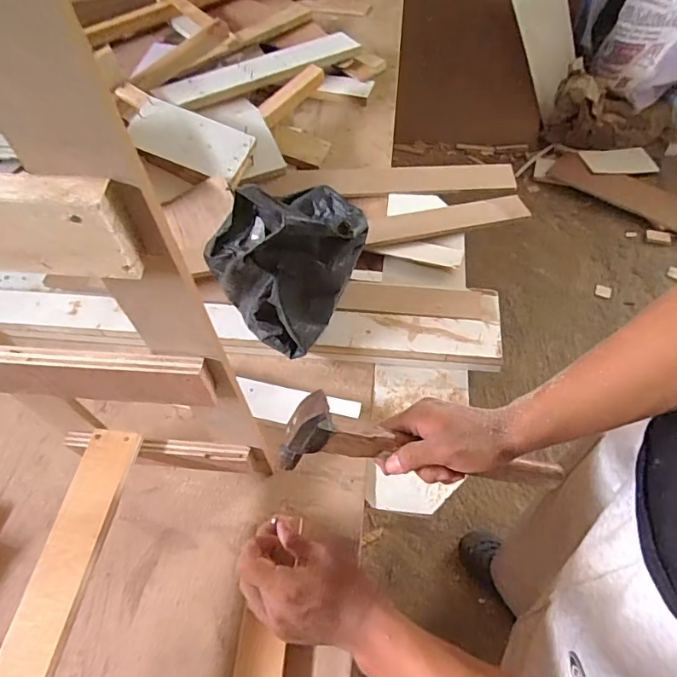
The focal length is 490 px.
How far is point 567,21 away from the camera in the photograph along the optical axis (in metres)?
2.21

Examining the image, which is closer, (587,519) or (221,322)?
(221,322)

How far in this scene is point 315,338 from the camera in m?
0.59

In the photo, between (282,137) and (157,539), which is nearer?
(157,539)

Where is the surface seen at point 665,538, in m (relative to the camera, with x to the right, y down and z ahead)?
(0.297, 0.182, 0.446)

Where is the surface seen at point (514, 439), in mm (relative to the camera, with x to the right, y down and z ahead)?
(155, 89, 431)

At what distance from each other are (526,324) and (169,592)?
132.8 cm

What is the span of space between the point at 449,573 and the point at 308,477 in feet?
2.59

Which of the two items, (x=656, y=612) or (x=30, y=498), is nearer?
(x=656, y=612)

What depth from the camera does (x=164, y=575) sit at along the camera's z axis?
51.0cm

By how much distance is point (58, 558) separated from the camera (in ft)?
1.40

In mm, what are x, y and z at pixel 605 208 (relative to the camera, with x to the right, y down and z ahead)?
(978, -476, 1803)

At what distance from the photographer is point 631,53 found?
2.02 meters

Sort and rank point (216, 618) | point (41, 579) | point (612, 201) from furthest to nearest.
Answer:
point (612, 201)
point (216, 618)
point (41, 579)

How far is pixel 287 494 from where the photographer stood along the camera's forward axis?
54.8 centimetres

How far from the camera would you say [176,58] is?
0.94 metres

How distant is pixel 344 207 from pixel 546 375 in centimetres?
111.3

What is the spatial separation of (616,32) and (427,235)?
2079mm

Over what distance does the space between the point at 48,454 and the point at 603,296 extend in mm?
1616

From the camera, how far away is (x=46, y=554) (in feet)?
1.41

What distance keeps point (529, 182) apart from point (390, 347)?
160.9 cm

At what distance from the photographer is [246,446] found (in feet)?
1.60

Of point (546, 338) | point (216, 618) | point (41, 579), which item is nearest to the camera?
point (41, 579)
